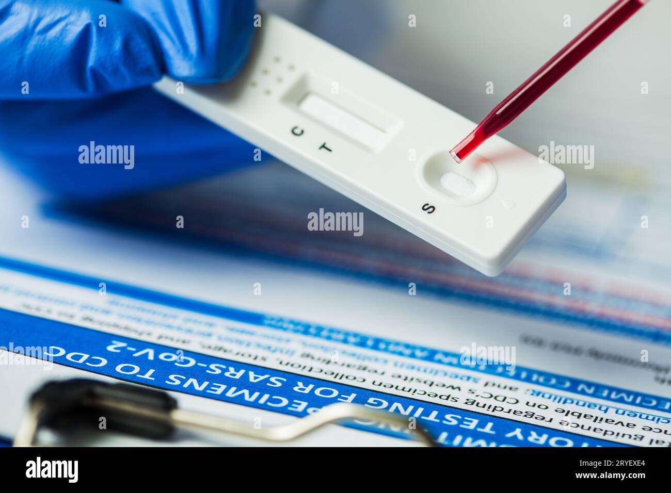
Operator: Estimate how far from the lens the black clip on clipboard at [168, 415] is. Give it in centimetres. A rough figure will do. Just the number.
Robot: 15
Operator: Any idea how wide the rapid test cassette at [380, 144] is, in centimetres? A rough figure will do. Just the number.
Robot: 2
